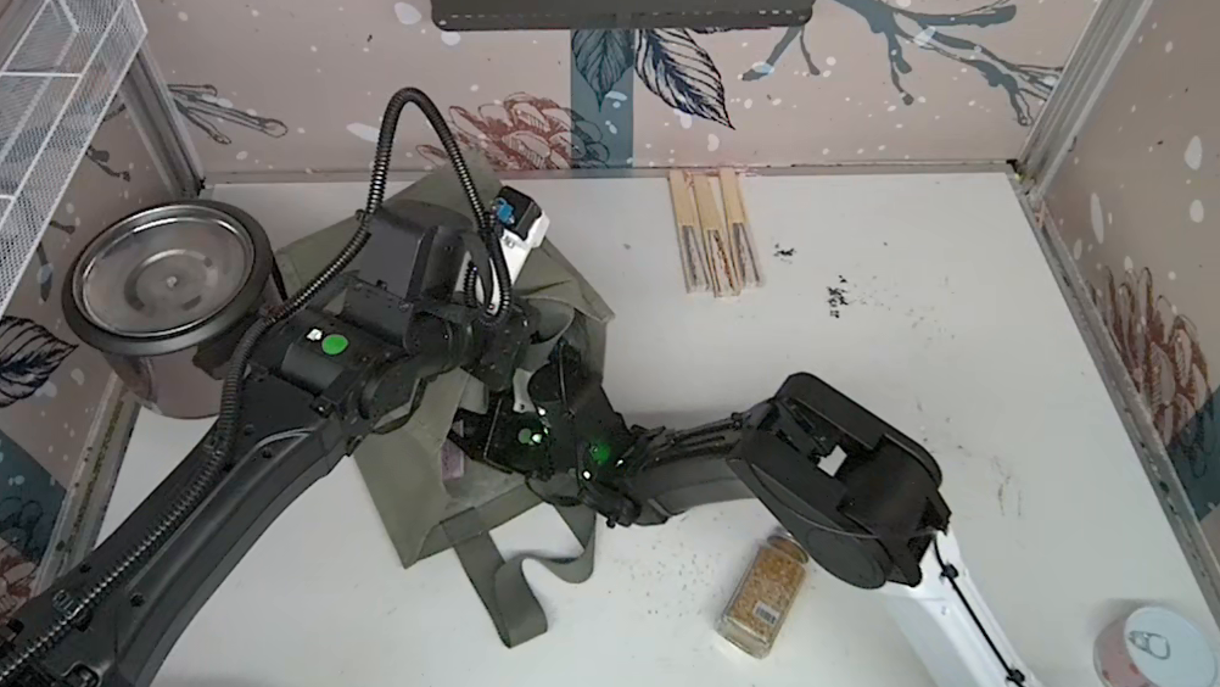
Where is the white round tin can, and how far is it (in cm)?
(1146, 658), 77.4 cm
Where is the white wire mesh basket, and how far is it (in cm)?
(21, 132), 84.5 cm
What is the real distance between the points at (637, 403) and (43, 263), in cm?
67.9
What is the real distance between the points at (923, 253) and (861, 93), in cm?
23.0
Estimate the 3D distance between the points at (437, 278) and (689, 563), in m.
0.468
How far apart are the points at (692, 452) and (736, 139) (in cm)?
64.1
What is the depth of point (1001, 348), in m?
1.052
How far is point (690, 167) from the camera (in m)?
1.250
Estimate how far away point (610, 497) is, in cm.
79.4
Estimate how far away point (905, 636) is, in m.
0.634
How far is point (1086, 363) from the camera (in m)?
1.039
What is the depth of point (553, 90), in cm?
118.2
